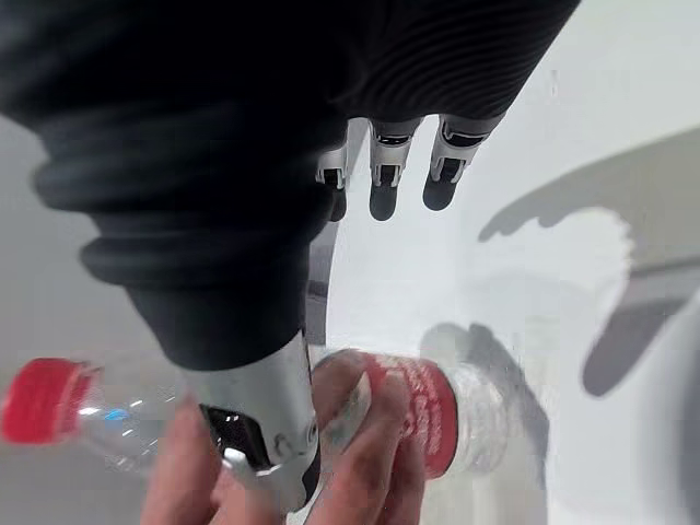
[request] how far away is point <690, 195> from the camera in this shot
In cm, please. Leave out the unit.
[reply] 10.4
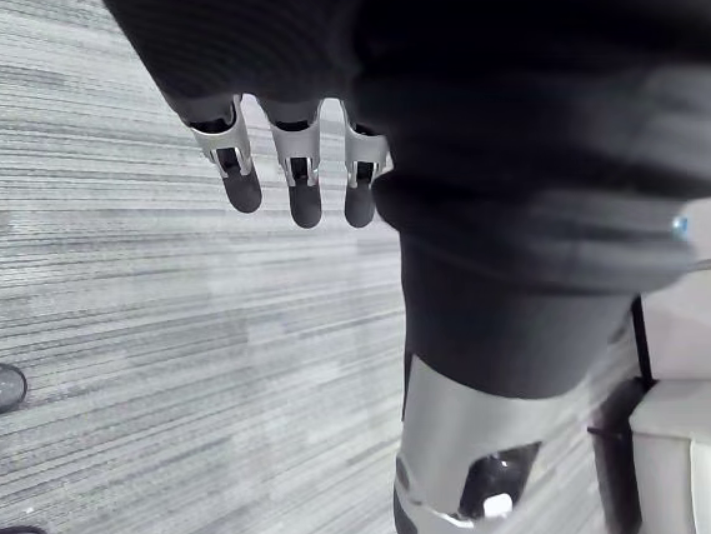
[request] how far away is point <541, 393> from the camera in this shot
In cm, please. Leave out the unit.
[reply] 6.9
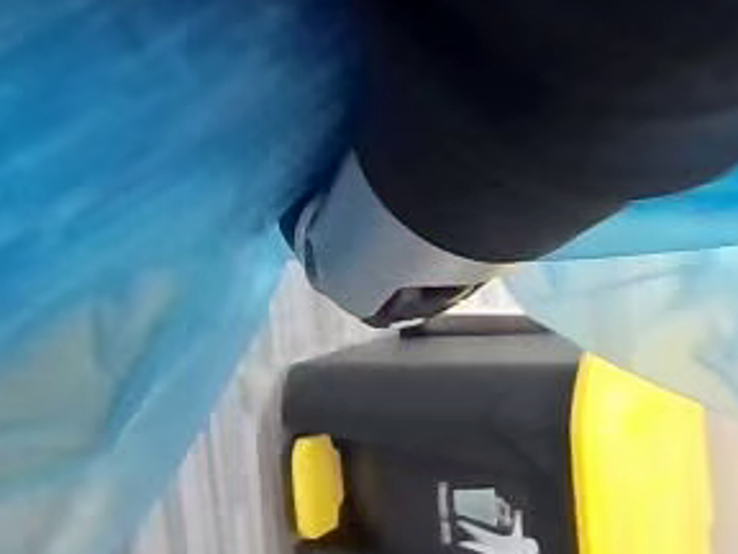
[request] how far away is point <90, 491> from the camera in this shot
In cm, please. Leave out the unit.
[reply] 17.2
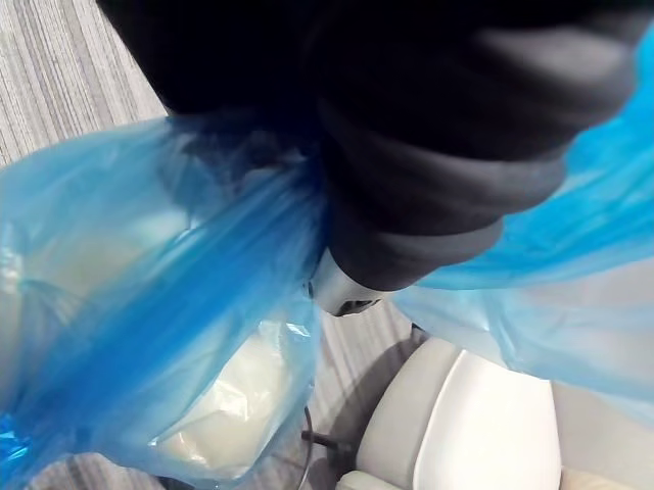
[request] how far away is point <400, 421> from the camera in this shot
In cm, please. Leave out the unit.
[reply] 64.1
